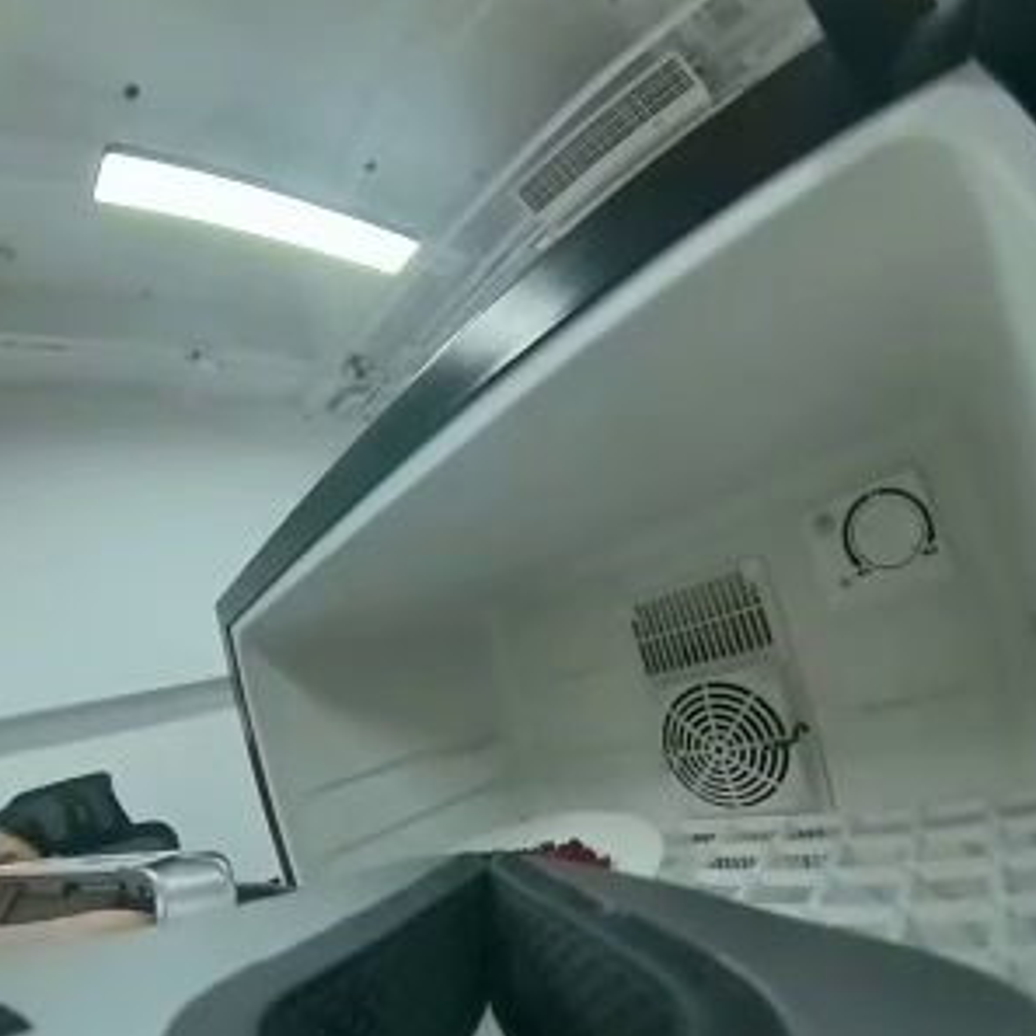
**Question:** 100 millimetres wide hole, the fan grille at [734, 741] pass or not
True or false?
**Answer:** true

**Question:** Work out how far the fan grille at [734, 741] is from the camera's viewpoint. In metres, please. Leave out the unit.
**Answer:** 0.28

